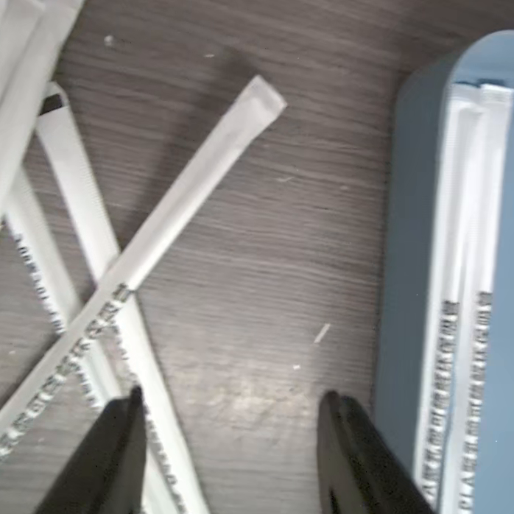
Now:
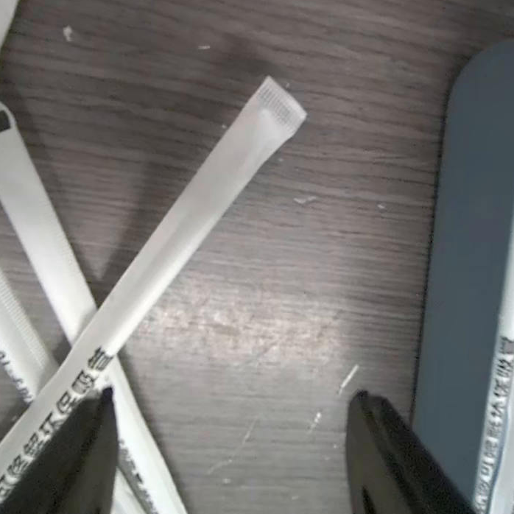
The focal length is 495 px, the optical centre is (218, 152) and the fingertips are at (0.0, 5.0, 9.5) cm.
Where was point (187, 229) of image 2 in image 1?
[192, 192]
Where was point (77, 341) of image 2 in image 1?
[103, 281]
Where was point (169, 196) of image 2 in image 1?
[177, 169]
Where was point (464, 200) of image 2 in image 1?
[410, 185]
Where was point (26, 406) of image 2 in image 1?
[57, 337]
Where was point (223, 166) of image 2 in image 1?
[220, 142]
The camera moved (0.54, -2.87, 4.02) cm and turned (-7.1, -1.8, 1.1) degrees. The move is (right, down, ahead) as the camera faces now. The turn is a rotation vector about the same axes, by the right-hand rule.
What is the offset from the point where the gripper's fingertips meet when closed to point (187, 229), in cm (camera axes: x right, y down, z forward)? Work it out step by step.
In image 1: (192, 192)
Lens distortion: small
Without the rotation = (192, 192) rotated by (7.1, 1.8, -1.1) degrees = (208, 131)
Disparity in y = 131 - 229 = -98 px
Pixels from centre = 131 - 152 = -21 px
Depth = (focal length · move down - pixels from centre · move ahead) / disparity = (495 · (-2.87) - (-21) · 4.02) / (-98) = (-1420.65 - (-84.42)) / (-98) = -1336.23 / (-98) = 13.6 cm
Right of the camera = (x - centre x) · depth / focal length = (187 - 218) · 13.6 / 495 = -0.9 cm
Down from the camera = (y - centre y) · depth / focal length = (229 - 152) · 13.6 / 495 = 2.1 cm
From the fingertips = (right, down, depth) - fingertips = (-0.9, 2.1, 13.6) - (0.0, 5.0, 9.5) = (-0.9, -2.9, 4.1) cm
Would the fingertips close on that exact spot? no
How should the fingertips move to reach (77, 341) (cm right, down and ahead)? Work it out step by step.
In image 1: (103, 281)
Lens distortion: small
Without the rotation = (103, 281) rotated by (7.1, 1.8, -1.1) degrees = (124, 219)
Disparity in y = 219 - 341 = -122 px
Pixels from centre = 219 - 152 = 67 px
Depth = (focal length · move down - pixels from centre · move ahead) / disparity = (495 · (-2.87) - 67 · 4.02) / (-122) = (-1420.65 - 269.34) / (-122) = -1689.99 / (-122) = 13.9 cm
Right of the camera ≈ -4.0 cm
Down from the camera ≈ 5.0 cm
From the fingertips = (right, down, depth) - fingertips = (-4.0, 5.0, 13.9) - (0.0, 5.0, 9.5) = (-4.0, 0.0, 4.4) cm
Would the fingertips close on that exact spot? no
